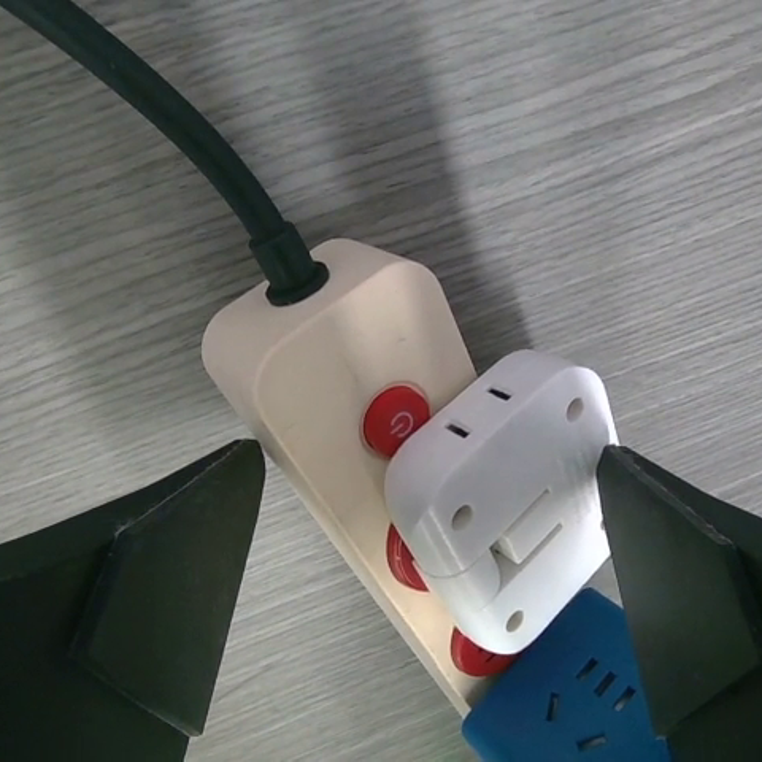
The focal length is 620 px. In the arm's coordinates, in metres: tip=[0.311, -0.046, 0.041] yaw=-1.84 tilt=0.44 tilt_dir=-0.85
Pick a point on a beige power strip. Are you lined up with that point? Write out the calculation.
Beige power strip: at (300, 369)
Spot straight below the gripper: (427, 455)
Error right in the image ~ -0.027 m
Error up in the image ~ 0.035 m
Image right, in the arm's axes = (cos(yaw), sin(yaw)) = (cos(-1.84), sin(-1.84)) = (-0.266, -0.964)
Image up, in the arm's axes = (-sin(yaw), cos(yaw)) = (0.964, -0.266)
Move = error right * image right + error up * image up = -0.027 * (-0.266, -0.964) + 0.035 * (0.964, -0.266) = (0.041, 0.017) m
Target = tip + move = (0.311, -0.046) + (0.041, 0.017) = (0.352, -0.029) m
Distance to move = sqrt(0.041**2 + 0.017**2) = 0.044 m
Lined up (within 0.02 m)? 0.044 >= 0.02, so no
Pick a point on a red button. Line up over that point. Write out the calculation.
Red button: at (399, 408)
Spot straight below the gripper: (427, 455)
Error right in the image ~ -0.009 m
Error up in the image ~ 0.020 m
Image right, in the arm's axes = (cos(yaw), sin(yaw)) = (cos(-1.84), sin(-1.84)) = (-0.266, -0.964)
Image up, in the arm's axes = (-sin(yaw), cos(yaw)) = (0.964, -0.266)
Move = error right * image right + error up * image up = -0.009 * (-0.266, -0.964) + 0.020 * (0.964, -0.266) = (0.022, 0.003) m
Target = tip + move = (0.311, -0.046) + (0.022, 0.003) = (0.333, -0.043) m
Distance to move = sqrt(0.022**2 + 0.003**2) = 0.022 m
Lined up already (within 0.02 m)? 0.022 >= 0.02, so no
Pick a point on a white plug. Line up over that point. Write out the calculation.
White plug: at (491, 491)
Spot straight below the gripper: (427, 455)
Error right in the image ~ 0.008 m
Error up in the image ~ 0.006 m, after correcting for the viewing angle (in raw pixels, the point is below the landing spot)
Image right, in the arm's axes = (cos(yaw), sin(yaw)) = (cos(-1.84), sin(-1.84)) = (-0.266, -0.964)
Image up, in the arm's axes = (-sin(yaw), cos(yaw)) = (0.964, -0.266)
Move = error right * image right + error up * image up = 0.008 * (-0.266, -0.964) + 0.006 * (0.964, -0.266) = (0.004, -0.009) m
Target = tip + move = (0.311, -0.046) + (0.004, -0.009) = (0.315, -0.055) m
Distance to move = sqrt(0.004**2 + (-0.009)**2) = 0.010 m
Lined up already (within 0.02 m)? 0.010 < 0.02, so yes
